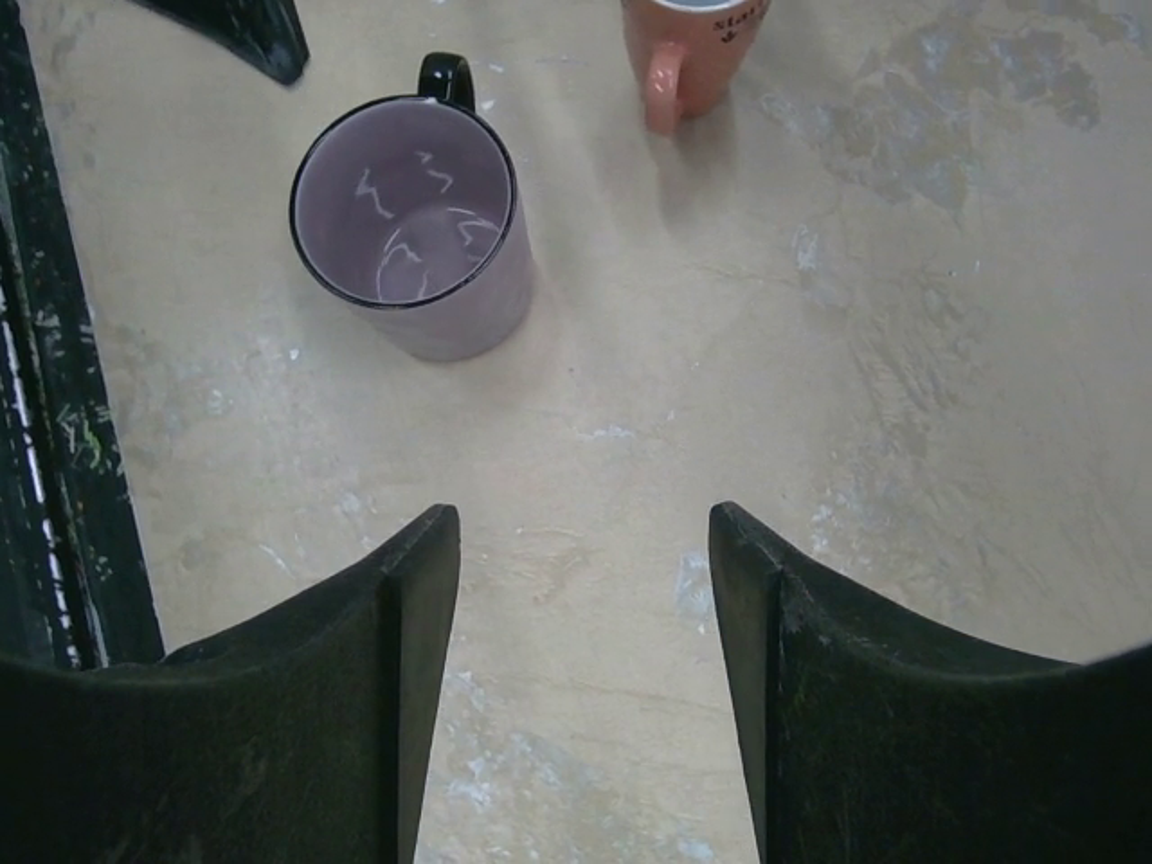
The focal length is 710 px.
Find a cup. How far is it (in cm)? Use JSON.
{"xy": [405, 211], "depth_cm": 33.6}
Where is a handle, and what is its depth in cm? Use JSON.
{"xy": [445, 72], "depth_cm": 28.9}
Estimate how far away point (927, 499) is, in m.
0.33
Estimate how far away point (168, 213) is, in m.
0.37
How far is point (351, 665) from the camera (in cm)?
8.3
